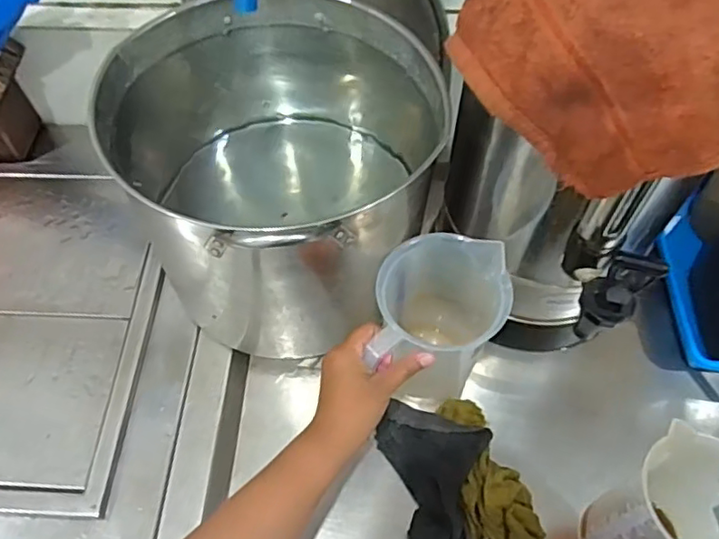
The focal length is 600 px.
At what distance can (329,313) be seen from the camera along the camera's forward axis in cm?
62.7

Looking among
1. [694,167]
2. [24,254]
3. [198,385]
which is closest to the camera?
[694,167]

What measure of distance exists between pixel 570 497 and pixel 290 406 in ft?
1.034

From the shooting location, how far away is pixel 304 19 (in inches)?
24.52

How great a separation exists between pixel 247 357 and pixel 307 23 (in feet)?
1.197

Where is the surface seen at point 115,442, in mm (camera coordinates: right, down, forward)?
(-253, 180, 609)

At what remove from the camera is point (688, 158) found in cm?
38.5

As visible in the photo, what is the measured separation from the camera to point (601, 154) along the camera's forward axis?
1.376ft

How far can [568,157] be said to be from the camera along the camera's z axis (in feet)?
1.430

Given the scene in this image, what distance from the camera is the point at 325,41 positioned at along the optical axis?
25.13 inches

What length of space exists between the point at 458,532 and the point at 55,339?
48.3 centimetres

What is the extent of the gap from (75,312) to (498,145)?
0.505 meters

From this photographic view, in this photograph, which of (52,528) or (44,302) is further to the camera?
(44,302)

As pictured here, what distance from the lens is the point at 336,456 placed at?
0.479 metres

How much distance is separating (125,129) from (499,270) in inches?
15.40

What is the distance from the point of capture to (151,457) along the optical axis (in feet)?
1.981

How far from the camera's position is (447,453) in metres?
0.596

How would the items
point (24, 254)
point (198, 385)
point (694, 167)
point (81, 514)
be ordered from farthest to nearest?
point (24, 254), point (198, 385), point (81, 514), point (694, 167)

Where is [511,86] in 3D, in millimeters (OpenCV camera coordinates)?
(96, -116, 391)

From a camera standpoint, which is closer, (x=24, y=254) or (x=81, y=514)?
(x=81, y=514)

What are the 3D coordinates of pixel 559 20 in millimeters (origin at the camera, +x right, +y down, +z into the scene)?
(118, -147, 367)

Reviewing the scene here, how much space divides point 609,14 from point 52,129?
79.7 cm

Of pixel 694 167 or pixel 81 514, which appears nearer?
pixel 694 167
